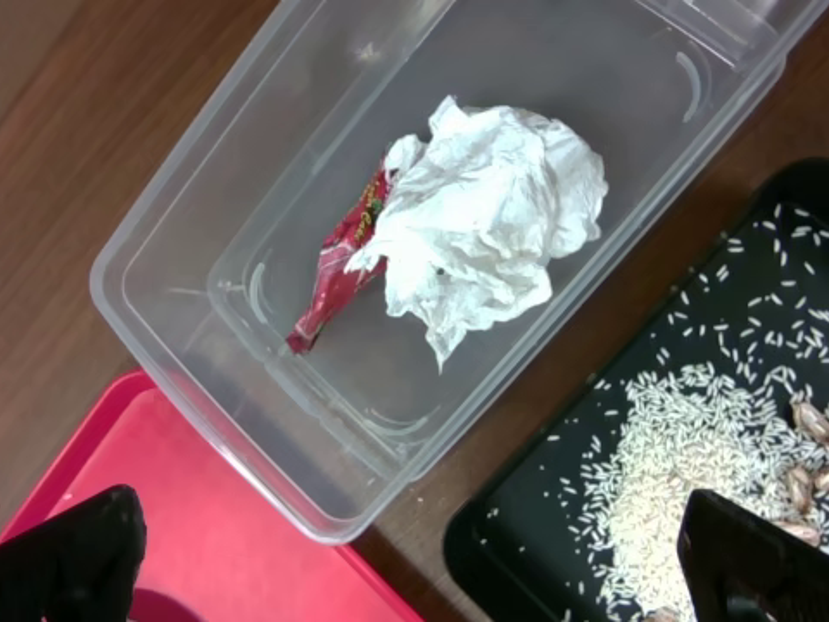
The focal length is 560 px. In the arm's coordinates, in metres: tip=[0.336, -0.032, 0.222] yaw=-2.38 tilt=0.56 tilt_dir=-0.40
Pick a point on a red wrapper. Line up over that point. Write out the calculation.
Red wrapper: at (337, 285)
Going straight down, the gripper lands at: (513, 403)
Gap right in the image: about -0.099 m
Gap up in the image: about 0.068 m
Image right, in the arm's axes = (cos(yaw), sin(yaw)) = (cos(-2.38), sin(-2.38)) = (-0.724, -0.690)
Image up, in the arm's axes = (-sin(yaw), cos(yaw)) = (0.690, -0.724)
Move = gap right * image right + gap up * image up = -0.099 * (-0.724, -0.690) + 0.068 * (0.690, -0.724) = (0.119, 0.019) m
Goal = tip + move = (0.336, -0.032) + (0.119, 0.019) = (0.455, -0.013) m
Distance to move = sqrt(0.119^2 + 0.019^2) = 0.121 m
Lined up to begin with (within 0.02 m)? 0.121 >= 0.02, so no
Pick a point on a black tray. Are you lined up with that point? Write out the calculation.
Black tray: at (513, 553)
Going straight down, the gripper lands at: (513, 403)
Gap right in the image: about -0.001 m
Gap up in the image: about -0.083 m
Image right, in the arm's axes = (cos(yaw), sin(yaw)) = (cos(-2.38), sin(-2.38)) = (-0.724, -0.690)
Image up, in the arm's axes = (-sin(yaw), cos(yaw)) = (0.690, -0.724)
Move = gap right * image right + gap up * image up = -0.001 * (-0.724, -0.690) + (-0.083) * (0.690, -0.724) = (-0.057, 0.061) m
Goal = tip + move = (0.336, -0.032) + (-0.057, 0.061) = (0.279, 0.029) m
Distance to move = sqrt((-0.057)^2 + 0.061^2) = 0.083 m
Lined up (within 0.02 m)? 0.083 >= 0.02, so no
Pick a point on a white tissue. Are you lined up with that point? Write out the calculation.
White tissue: at (491, 209)
Going straight down, the gripper lands at: (513, 403)
Gap right in the image: about -0.007 m
Gap up in the image: about 0.102 m
Image right, in the arm's axes = (cos(yaw), sin(yaw)) = (cos(-2.38), sin(-2.38)) = (-0.724, -0.690)
Image up, in the arm's axes = (-sin(yaw), cos(yaw)) = (0.690, -0.724)
Move = gap right * image right + gap up * image up = -0.007 * (-0.724, -0.690) + 0.102 * (0.690, -0.724) = (0.075, -0.069) m
Goal = tip + move = (0.336, -0.032) + (0.075, -0.069) = (0.411, -0.101) m
Distance to move = sqrt(0.075^2 + (-0.069)^2) = 0.102 m
Lined up (within 0.02 m)? 0.102 >= 0.02, so no
